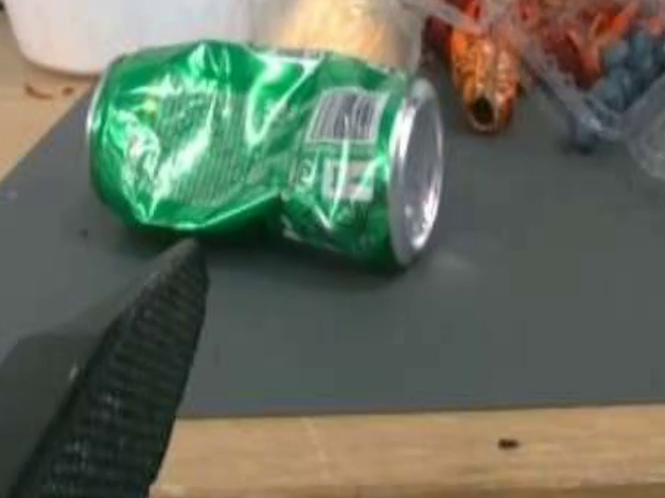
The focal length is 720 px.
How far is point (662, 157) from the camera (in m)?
0.33
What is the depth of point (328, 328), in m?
0.26
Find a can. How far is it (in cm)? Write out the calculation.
Location: (217, 136)
Endpoints: (88, 114), (443, 174)
Span in the image = √((443 - 88)² + (174 - 114)²) = 360 px
Physical span ≈ 14.6 cm
Depth = focal length × physical span / span in the image = 720 × 14.6 / 360 = 29.2 cm
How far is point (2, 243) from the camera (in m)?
0.31
